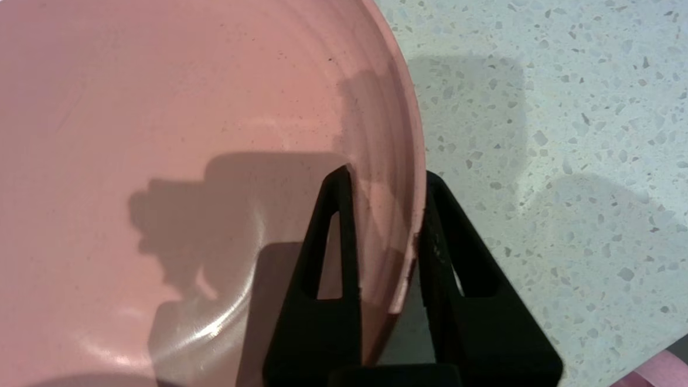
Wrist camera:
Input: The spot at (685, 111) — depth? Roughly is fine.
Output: 14 cm
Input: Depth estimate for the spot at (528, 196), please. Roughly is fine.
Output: 14 cm
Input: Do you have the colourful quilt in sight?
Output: no
